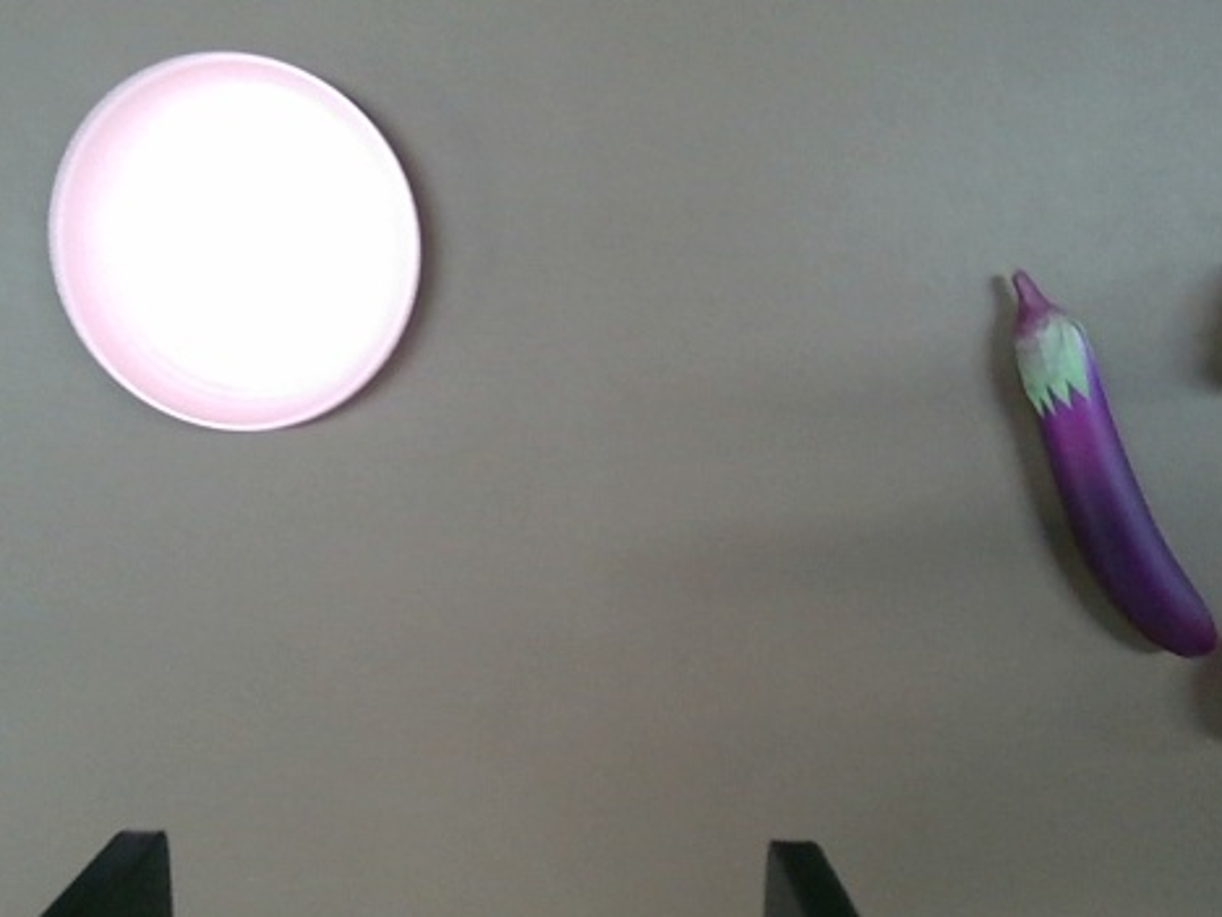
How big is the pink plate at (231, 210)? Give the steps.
Physical size ≈ 19.9 cm
Opposite edges: (235, 53), (235, 429)
Size in pixels = 429 - 53 = 376 px
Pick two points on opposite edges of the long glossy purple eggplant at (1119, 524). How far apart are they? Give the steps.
Physical size ≈ 23.2 cm
Opposite edges: (1016, 294), (1177, 654)
Size in pixels = √((1177 - 1016)² + (654 - 294)²) = 394 px
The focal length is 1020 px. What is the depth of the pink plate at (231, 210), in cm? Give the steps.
Depth = focal length × physical size / size in pixels = 1020 × 19.9 / 376 = 54.0 cm
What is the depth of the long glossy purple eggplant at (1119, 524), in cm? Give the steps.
Depth = focal length × physical size / size in pixels = 1020 × 23.2 / 394 = 60.1 cm
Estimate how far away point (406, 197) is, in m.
0.54
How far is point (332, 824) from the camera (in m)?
0.63
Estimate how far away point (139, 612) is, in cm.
60.8
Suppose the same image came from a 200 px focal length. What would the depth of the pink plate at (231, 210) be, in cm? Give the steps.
Depth = focal length × physical size / size in pixels = 200 × 19.9 / 376 = 10.6 cm
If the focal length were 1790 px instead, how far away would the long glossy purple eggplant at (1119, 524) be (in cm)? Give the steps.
Depth = focal length × physical size / size in pixels = 1790 × 23.2 / 394 = 105.4 cm
